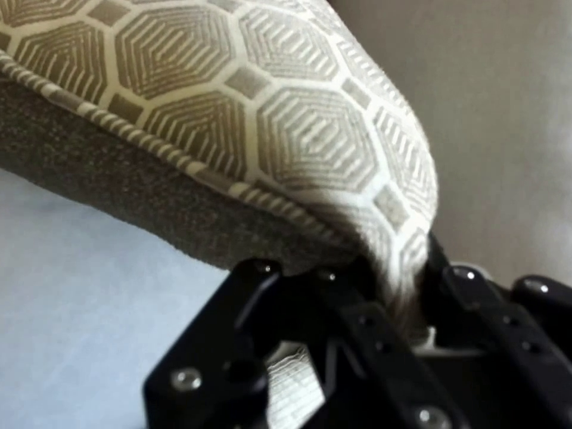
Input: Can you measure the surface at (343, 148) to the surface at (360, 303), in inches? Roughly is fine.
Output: 2 in.
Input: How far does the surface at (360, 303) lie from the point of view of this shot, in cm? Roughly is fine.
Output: 11 cm.
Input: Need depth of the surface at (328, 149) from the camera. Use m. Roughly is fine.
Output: 0.13 m.
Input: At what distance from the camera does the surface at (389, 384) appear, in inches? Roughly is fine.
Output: 3 in.
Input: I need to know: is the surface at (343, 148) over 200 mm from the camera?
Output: No.
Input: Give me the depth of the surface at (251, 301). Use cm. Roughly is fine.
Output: 11 cm.
